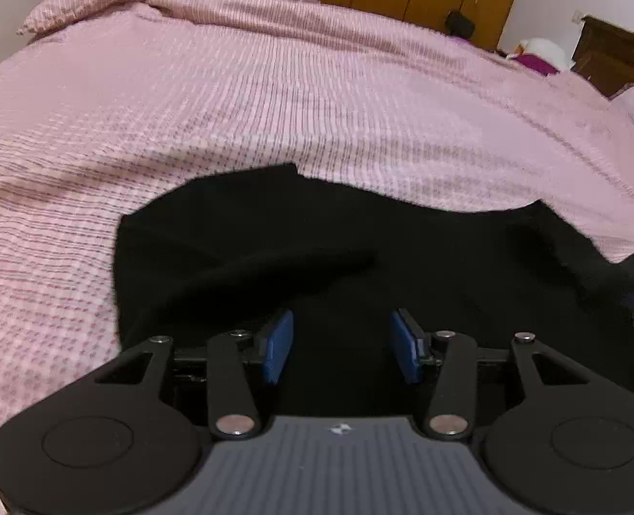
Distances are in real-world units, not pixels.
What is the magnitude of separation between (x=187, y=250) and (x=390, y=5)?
9.035ft

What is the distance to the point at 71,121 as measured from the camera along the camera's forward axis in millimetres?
288

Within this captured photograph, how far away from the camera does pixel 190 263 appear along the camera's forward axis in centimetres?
20.4

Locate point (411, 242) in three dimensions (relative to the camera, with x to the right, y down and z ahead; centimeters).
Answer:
(6.8, -1.1, 25.5)

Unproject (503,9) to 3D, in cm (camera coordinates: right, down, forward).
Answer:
(143.9, -195.4, 209.6)

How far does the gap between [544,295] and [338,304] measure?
16.1 cm

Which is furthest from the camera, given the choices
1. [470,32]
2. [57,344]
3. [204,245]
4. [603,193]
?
[470,32]

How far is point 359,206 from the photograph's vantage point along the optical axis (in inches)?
10.94

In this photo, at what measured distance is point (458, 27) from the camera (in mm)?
2184

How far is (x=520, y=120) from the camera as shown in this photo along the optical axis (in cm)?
61.2

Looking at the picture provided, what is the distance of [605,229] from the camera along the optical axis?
0.37 metres

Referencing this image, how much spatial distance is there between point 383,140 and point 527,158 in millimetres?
264

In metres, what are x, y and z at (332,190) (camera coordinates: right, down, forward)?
(0.012, -0.054, 0.288)

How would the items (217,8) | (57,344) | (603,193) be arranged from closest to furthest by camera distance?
(57,344) → (603,193) → (217,8)

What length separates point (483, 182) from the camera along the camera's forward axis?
0.36 meters

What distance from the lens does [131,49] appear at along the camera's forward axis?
18.77 inches

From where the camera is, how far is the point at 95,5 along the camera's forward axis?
1.963 feet

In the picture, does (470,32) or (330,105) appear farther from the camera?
(470,32)

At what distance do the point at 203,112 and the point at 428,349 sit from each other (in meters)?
0.33

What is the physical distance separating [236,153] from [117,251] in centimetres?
13.3

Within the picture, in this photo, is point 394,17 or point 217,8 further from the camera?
point 394,17

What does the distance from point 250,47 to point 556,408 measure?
665mm

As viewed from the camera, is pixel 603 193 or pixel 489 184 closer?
pixel 489 184
